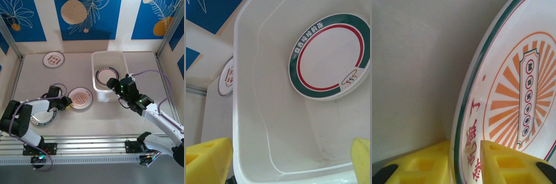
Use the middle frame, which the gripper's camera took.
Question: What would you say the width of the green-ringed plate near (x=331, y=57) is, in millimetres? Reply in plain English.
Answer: The true width of the green-ringed plate near (x=331, y=57) is 175 mm.

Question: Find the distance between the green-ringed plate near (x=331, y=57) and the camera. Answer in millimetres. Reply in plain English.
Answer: The green-ringed plate near (x=331, y=57) lies at roughly 304 mm from the camera.

